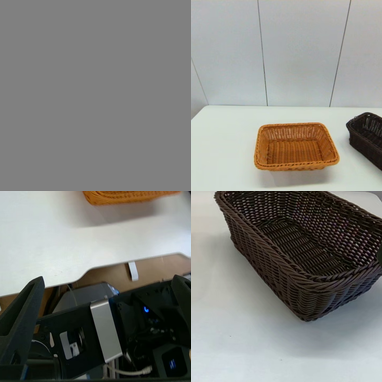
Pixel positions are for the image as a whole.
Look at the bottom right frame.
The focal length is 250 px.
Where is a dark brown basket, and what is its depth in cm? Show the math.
Pixel: (312, 243)
Edge pixels: (256, 272), (341, 198)
Apparent size = sqrt((341 - 256)**2 + (272 - 198)**2) = 113 px
Real size ~ 19.1 cm
Depth = focal length * real size / apparent size = 250 * 19.1 / 113 = 42.3 cm
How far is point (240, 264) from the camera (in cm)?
42.2
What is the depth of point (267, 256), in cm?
32.9
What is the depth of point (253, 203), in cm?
48.2
